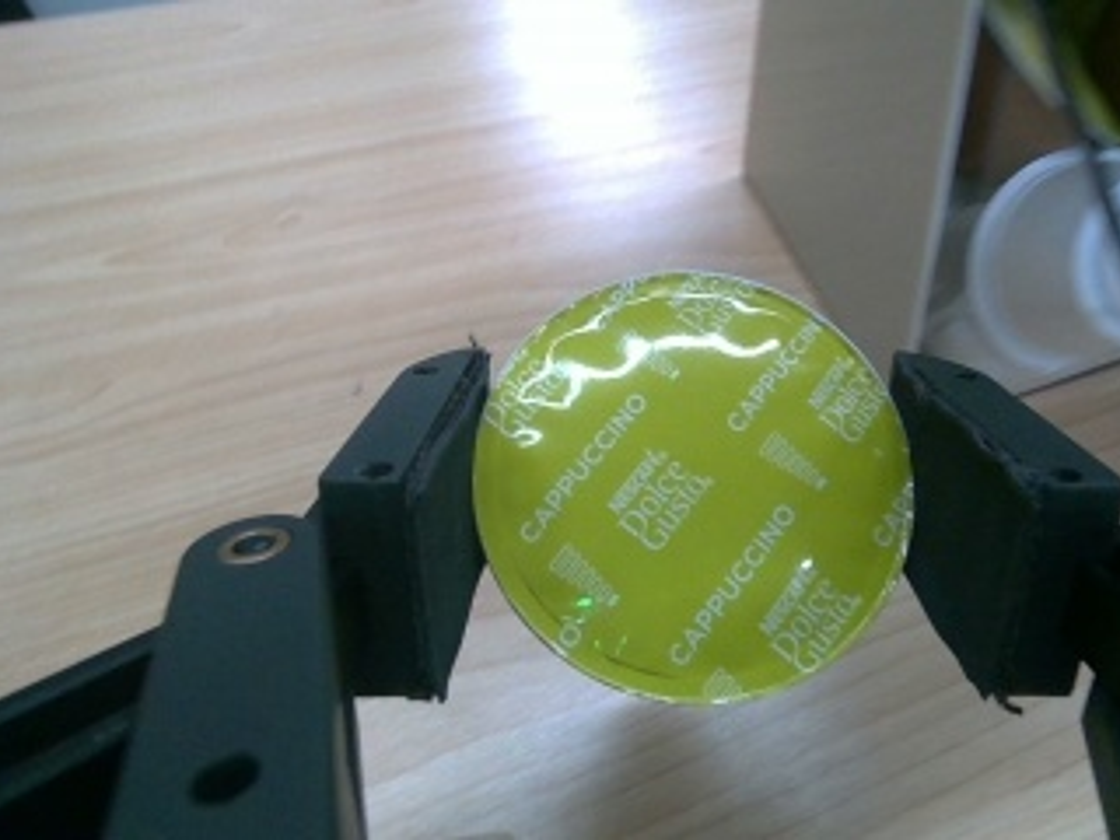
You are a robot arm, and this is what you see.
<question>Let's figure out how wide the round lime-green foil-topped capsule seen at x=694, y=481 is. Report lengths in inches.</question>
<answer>2</answer>
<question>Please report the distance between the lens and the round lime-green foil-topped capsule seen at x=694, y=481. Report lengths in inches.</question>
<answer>3</answer>
